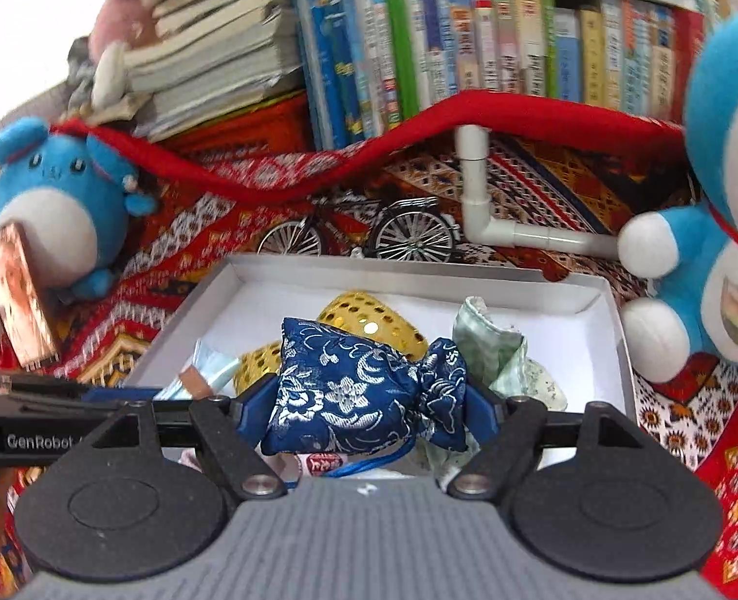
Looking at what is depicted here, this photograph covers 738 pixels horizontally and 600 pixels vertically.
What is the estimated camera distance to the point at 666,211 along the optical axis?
160 mm

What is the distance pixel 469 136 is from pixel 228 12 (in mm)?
229

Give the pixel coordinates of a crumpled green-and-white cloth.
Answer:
[494, 343]

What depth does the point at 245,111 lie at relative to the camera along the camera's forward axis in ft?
0.890

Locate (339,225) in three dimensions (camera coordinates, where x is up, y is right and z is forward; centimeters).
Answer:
(6.7, -2.7, 32.2)

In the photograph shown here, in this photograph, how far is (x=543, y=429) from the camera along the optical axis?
0.261 feet

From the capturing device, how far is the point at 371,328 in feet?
0.686

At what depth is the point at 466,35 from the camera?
0.235 m

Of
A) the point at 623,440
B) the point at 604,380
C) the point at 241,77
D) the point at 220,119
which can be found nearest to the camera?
the point at 623,440

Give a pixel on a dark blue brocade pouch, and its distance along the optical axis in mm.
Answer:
[353,392], 119 mm

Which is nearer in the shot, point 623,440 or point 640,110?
point 623,440

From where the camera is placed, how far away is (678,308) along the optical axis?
162 mm

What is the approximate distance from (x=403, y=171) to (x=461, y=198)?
0.060 metres

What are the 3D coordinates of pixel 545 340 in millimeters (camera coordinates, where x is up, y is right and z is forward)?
(-27, 116, 218)

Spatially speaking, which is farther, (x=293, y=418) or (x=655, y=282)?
(x=655, y=282)

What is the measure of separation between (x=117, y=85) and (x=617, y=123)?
1.517ft

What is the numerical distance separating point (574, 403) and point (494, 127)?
194 mm

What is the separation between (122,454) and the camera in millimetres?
56

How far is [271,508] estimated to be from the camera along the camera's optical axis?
0.165 ft
